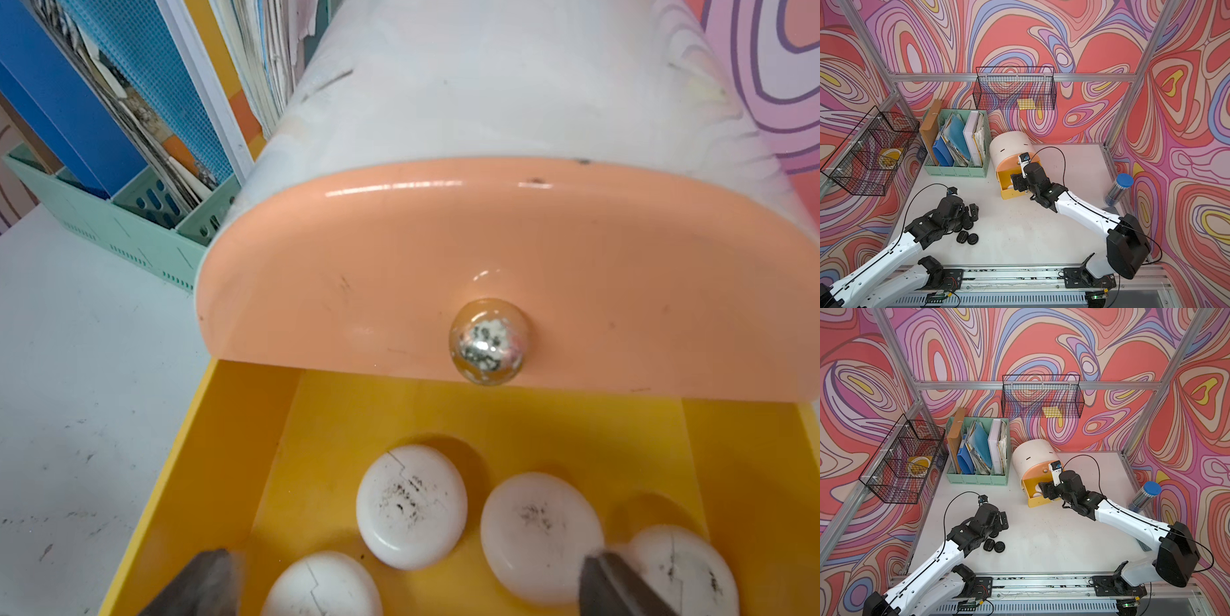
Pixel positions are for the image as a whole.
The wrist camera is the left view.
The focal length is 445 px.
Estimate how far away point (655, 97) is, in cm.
12.3
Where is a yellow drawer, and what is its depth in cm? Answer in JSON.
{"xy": [767, 479], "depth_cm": 15.9}
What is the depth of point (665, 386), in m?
0.143
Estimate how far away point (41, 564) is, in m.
0.310
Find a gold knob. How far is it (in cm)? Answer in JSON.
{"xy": [488, 340], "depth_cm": 12.3}
